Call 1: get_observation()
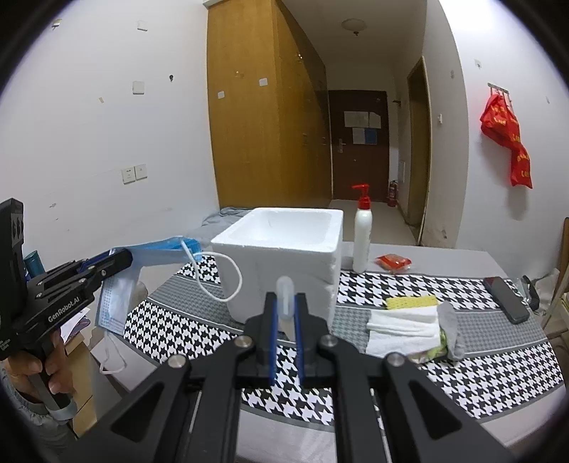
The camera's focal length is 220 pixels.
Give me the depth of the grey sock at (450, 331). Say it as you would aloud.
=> Twenty-four centimetres
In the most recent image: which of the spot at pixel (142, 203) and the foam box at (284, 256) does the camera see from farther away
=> The spot at pixel (142, 203)
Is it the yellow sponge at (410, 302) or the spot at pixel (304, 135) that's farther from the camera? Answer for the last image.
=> The spot at pixel (304, 135)
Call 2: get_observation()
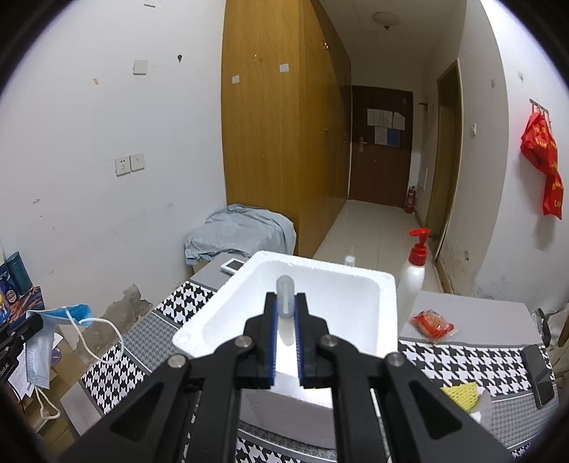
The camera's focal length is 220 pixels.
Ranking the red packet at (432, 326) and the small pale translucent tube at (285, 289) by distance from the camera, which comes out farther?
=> The red packet
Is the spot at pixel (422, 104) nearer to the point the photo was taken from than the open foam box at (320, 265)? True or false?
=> False
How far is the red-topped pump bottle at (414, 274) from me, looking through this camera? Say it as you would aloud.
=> Twenty-seven centimetres
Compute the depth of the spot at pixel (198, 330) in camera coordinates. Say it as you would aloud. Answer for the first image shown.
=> Thirty-five centimetres
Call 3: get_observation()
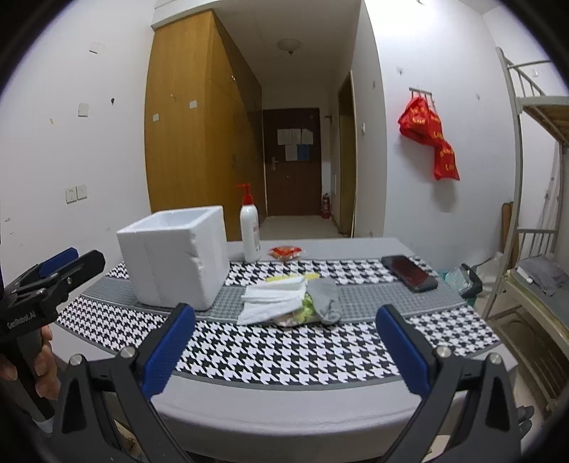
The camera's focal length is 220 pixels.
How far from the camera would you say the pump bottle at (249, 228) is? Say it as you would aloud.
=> Fifty-three centimetres
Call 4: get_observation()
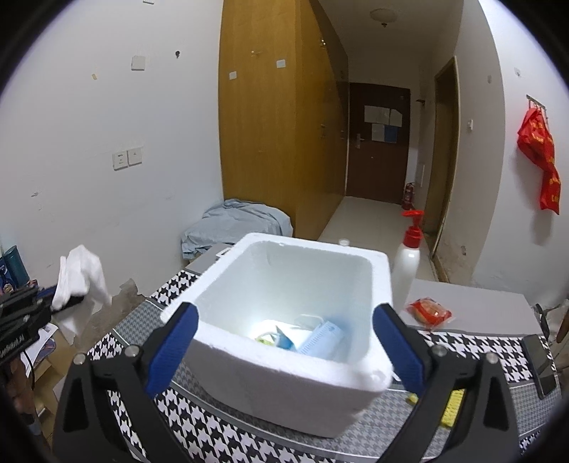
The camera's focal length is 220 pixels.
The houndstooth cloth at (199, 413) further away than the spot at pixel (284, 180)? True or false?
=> False
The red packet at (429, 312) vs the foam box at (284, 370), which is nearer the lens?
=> The foam box
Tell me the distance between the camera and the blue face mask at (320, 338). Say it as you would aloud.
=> Twenty-seven centimetres
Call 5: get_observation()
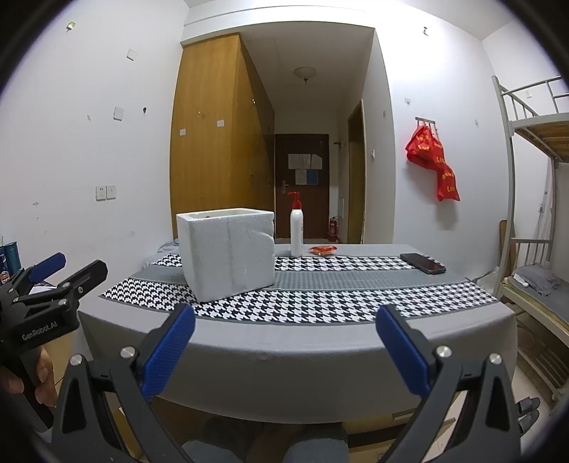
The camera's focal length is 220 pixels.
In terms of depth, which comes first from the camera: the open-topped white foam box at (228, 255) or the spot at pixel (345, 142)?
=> The open-topped white foam box at (228, 255)
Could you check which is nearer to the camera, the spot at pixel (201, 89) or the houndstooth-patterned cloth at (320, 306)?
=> The houndstooth-patterned cloth at (320, 306)
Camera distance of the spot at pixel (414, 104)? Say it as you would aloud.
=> One hundred twenty-five centimetres
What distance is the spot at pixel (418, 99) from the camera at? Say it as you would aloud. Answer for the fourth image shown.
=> Two hundred twenty-seven centimetres
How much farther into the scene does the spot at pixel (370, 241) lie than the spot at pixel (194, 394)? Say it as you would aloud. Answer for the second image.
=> Two hundred twenty-five centimetres
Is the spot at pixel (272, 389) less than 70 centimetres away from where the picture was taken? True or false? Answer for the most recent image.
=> True
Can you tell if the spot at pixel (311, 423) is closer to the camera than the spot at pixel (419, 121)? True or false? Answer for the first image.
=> True
